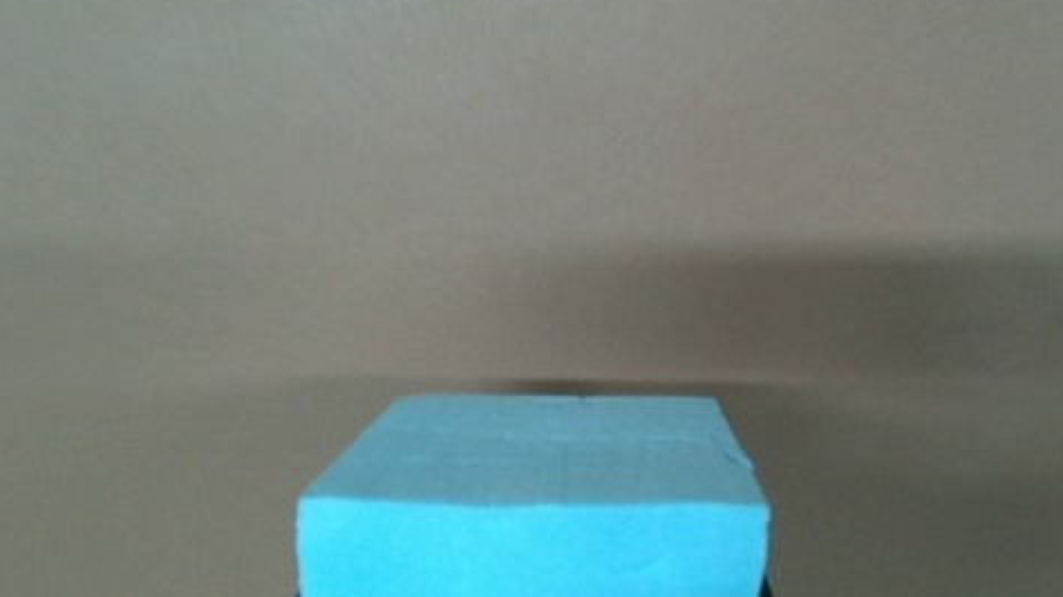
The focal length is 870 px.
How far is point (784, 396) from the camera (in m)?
0.213
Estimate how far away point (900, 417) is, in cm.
21.2
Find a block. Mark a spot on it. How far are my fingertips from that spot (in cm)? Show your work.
Where the fingertips would meet: pixel (552, 571), depth: about 16.4 cm
Block: pixel (531, 571), depth: about 11.3 cm
Forward = object depth - fingertip depth = 11.3 - 16.4 = -5.1 cm
Right of the fingertips: about 0.1 cm
Down from the fingertips: about -1.8 cm
Straight-line distance = sqrt(forward^2 + right^2 + down^2) = sqrt((-5.1)^2 + 0.1^2 + (-1.8)^2) = 5.4 cm
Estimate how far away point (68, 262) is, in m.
0.223
